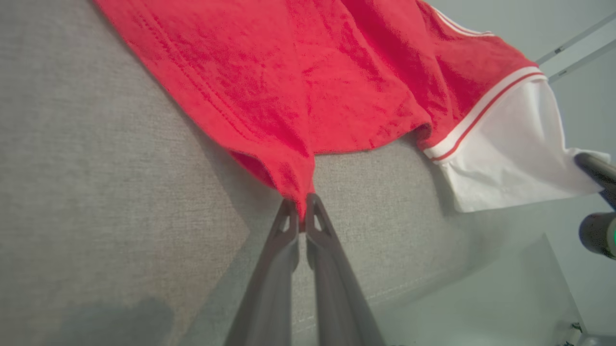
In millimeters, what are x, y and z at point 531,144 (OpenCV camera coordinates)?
(175, -17, 179)

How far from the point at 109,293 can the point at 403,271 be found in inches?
6.70

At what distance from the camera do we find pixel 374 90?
0.569 feet

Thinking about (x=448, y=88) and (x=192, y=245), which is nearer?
(x=192, y=245)

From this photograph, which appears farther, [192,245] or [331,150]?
[331,150]

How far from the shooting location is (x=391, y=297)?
0.531 ft

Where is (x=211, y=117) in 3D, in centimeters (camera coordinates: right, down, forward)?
(-4.6, -2.4, 11.6)

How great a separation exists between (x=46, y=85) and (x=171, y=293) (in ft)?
0.32

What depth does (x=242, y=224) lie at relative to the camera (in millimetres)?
116

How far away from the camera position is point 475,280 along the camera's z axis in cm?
22.5

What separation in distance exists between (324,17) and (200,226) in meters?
0.15

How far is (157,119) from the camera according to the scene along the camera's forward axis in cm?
10.7

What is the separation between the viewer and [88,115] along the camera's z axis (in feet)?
0.31

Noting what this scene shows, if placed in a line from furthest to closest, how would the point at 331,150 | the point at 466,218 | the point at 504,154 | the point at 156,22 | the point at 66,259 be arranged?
the point at 466,218 → the point at 504,154 → the point at 331,150 → the point at 156,22 → the point at 66,259

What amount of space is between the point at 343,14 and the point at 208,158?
13.4 cm

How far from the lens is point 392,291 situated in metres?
0.16

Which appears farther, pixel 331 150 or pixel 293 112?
pixel 331 150

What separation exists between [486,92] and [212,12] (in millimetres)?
201

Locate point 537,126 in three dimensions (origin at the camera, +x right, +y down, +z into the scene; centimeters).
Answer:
(17.6, -3.0, 17.4)

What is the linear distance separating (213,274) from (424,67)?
19.4cm

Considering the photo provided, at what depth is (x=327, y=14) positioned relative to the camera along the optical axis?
0.16 m

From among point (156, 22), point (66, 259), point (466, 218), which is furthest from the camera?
point (466, 218)

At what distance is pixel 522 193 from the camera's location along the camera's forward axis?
18.3cm
